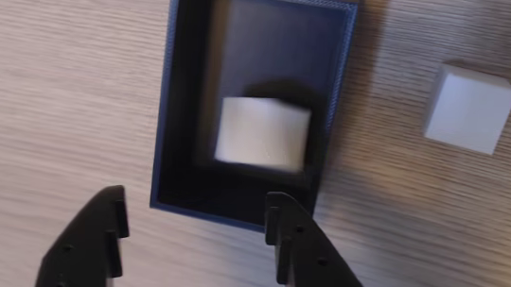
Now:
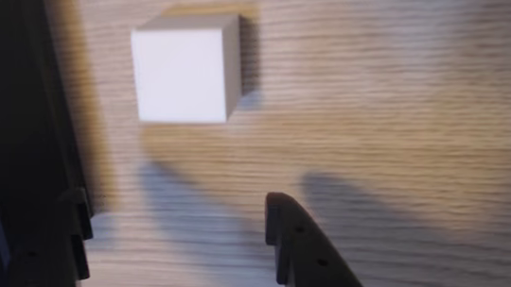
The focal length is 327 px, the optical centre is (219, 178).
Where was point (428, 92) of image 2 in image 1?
out of view
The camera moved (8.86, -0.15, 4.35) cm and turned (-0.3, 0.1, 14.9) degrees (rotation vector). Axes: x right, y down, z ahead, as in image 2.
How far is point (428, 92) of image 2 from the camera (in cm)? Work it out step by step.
In image 1: out of view, so can't triangulate
Depth ≈ 13.9 cm
